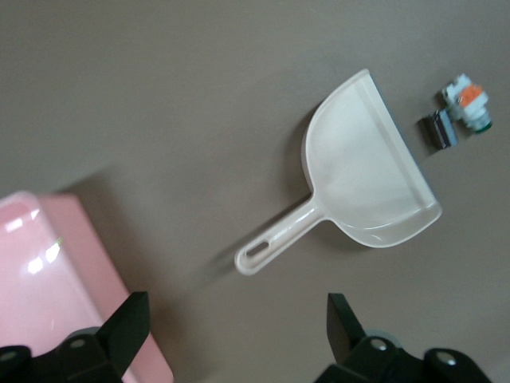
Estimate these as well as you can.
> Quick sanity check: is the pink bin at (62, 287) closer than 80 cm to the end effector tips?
Yes
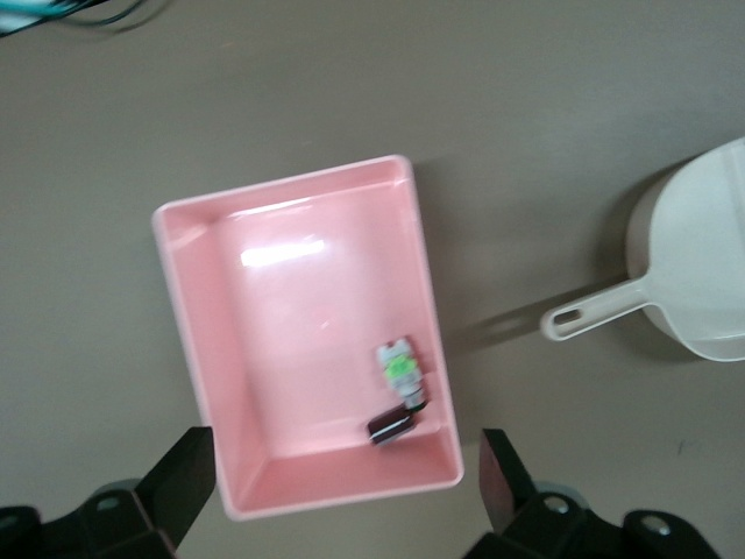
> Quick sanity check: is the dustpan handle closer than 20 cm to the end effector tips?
No
